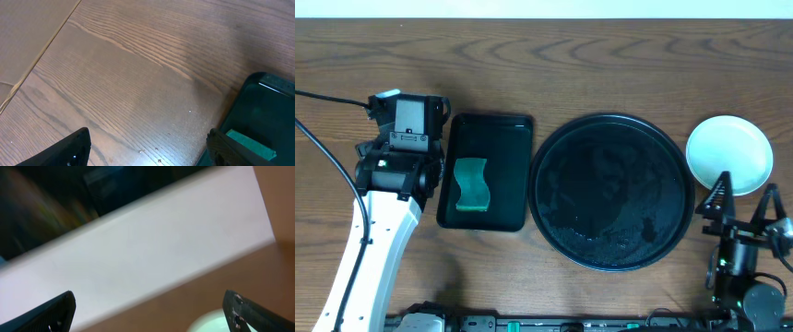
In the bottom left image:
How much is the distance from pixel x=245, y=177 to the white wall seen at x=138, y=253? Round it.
21 in
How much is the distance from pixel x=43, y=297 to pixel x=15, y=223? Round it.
14 in
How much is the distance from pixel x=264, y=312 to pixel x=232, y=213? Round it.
26 in
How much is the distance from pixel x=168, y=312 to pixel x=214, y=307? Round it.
6 in
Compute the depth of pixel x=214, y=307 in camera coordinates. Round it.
16 in
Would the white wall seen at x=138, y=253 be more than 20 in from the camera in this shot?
yes
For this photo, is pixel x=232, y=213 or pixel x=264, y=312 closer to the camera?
pixel x=264, y=312
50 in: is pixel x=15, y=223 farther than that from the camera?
no
